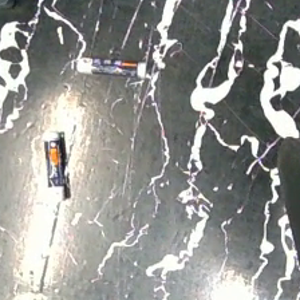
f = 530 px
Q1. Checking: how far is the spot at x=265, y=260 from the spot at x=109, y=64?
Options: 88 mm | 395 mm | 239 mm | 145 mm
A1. 145 mm

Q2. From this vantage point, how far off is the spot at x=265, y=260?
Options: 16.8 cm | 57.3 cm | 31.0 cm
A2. 31.0 cm

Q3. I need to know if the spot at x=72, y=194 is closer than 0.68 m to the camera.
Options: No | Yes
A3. Yes

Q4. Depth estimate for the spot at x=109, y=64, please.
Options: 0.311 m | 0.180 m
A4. 0.311 m

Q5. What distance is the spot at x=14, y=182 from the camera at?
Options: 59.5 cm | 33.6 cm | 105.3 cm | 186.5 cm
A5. 33.6 cm

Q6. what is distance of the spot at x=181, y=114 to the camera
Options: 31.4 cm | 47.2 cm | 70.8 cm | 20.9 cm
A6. 31.4 cm

